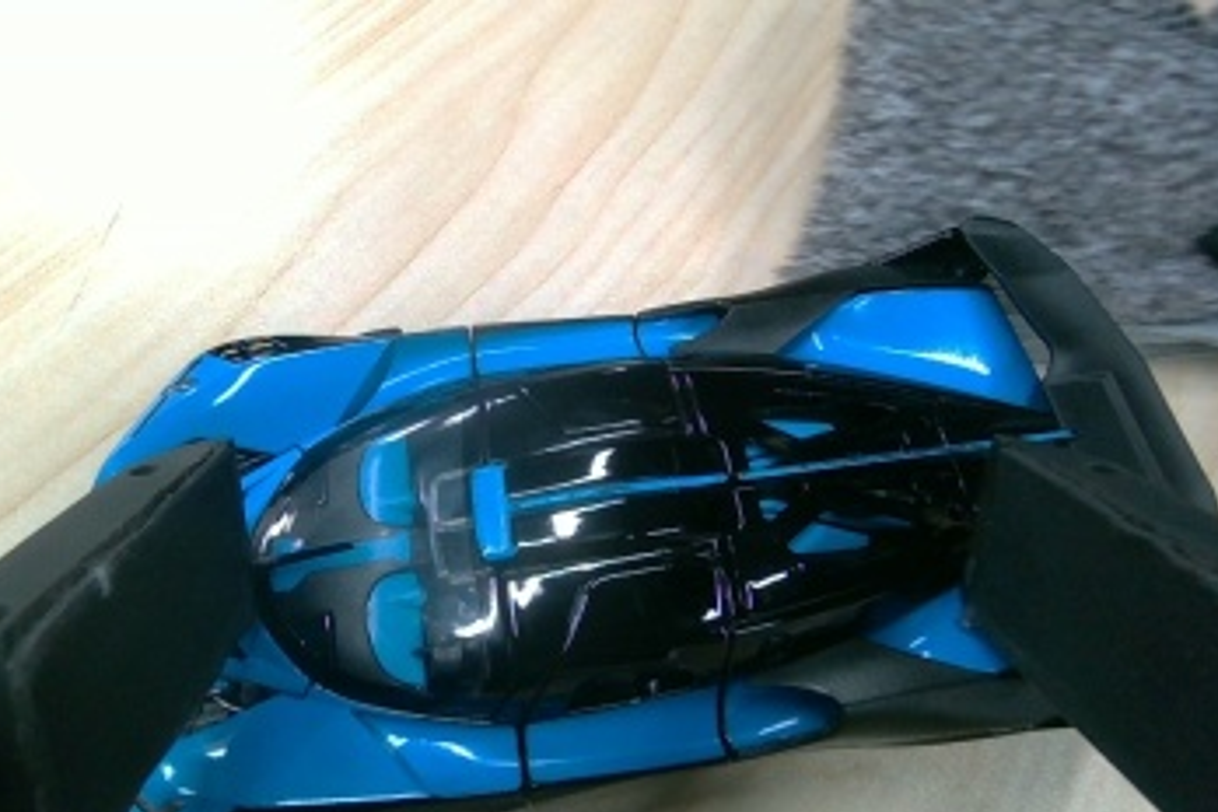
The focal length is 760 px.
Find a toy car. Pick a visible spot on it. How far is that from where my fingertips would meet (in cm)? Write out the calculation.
Where the fingertips would meet: at (597, 470), depth ≈ 11.4 cm
Toy car: at (610, 519), depth ≈ 8.9 cm
Forward = object depth − fingertip depth = 8.9 − 11.4 = -2.5 cm
Right of the fingertips ≈ 0.0 cm
Down from the fingertips ≈ 0.4 cm
Total distance = √(forward² + right² + down²) = √((-2.5)² + 0.0² + 0.4²) = 2.5 cm
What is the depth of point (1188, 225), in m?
0.118
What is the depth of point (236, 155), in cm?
15.5
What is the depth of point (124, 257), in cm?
14.4
